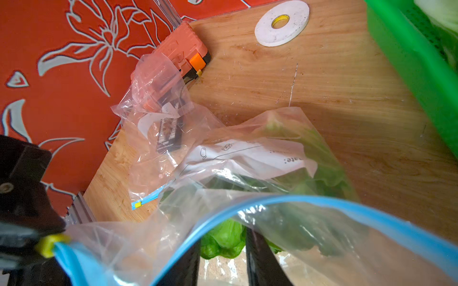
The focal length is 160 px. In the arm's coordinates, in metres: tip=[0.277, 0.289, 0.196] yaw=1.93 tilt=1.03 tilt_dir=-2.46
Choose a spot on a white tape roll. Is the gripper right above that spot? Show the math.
White tape roll: at (271, 37)
Where the gripper would land: (282, 230)
Gap right in the image: about 0.037 m, after correcting for the viewing angle (in raw pixels, the point is left of the landing spot)
Gap up in the image: about 0.377 m
Image right, in the arm's axes = (cos(yaw), sin(yaw)) = (cos(1.93), sin(1.93)) = (-0.352, 0.936)
Image up, in the arm's axes = (-sin(yaw), cos(yaw)) = (-0.936, -0.352)
Move = gap right * image right + gap up * image up = 0.037 * (-0.352, 0.936) + 0.377 * (-0.936, -0.352) = (-0.366, -0.098) m
New position = tip + move = (0.277, 0.289) + (-0.366, -0.098) = (-0.089, 0.191) m
Length of the move = sqrt((-0.366)^2 + (-0.098)^2) = 0.379 m
Lined up (within 0.02 m)? 0.379 >= 0.02, so no
